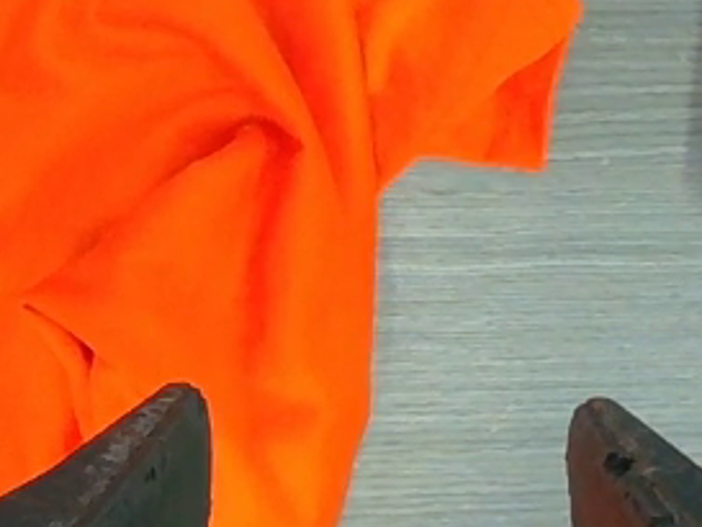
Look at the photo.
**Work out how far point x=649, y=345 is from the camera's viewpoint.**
14.9 in

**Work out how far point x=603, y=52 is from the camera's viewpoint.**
14.3 in

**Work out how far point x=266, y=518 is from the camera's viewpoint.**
12.2 in

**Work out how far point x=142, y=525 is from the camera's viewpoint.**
4.3 in

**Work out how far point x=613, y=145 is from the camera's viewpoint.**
14.5 in

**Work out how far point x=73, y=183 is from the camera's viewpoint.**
13.4 in

